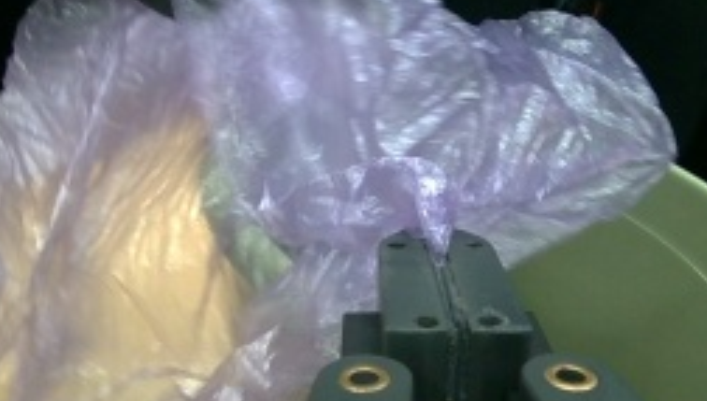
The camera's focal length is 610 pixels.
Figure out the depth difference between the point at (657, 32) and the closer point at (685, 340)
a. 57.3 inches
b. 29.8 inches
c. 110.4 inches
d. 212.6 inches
a
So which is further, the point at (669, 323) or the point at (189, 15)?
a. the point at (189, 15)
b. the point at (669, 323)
b
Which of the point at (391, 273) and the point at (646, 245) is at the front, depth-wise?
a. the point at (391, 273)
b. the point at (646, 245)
a
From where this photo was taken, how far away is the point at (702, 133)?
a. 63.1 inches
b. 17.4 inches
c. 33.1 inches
a
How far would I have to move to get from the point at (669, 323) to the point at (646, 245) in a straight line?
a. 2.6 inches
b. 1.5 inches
b
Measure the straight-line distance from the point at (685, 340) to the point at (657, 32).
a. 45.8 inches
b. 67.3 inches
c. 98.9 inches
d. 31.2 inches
b
